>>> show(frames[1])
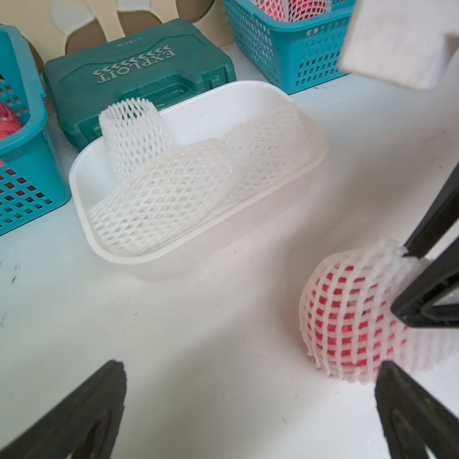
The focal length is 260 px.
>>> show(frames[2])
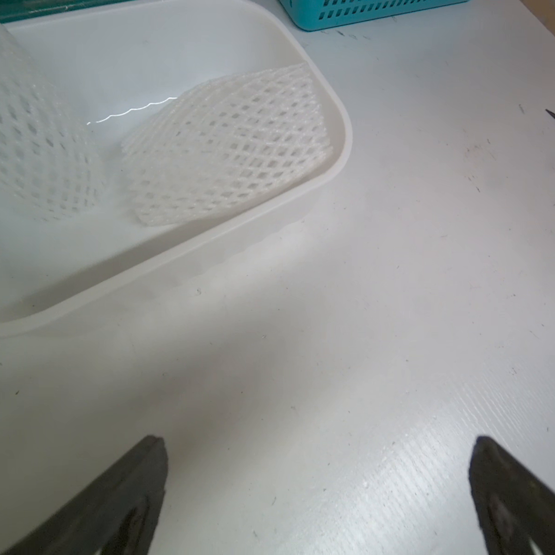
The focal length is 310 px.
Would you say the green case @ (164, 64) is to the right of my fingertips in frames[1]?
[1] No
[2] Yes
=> [1] No
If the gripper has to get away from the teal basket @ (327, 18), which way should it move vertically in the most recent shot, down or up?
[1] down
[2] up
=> [1] down
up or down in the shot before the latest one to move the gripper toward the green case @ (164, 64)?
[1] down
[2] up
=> [2] up
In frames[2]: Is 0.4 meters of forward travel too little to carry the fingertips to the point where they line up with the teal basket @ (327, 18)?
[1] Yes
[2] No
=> [2] No
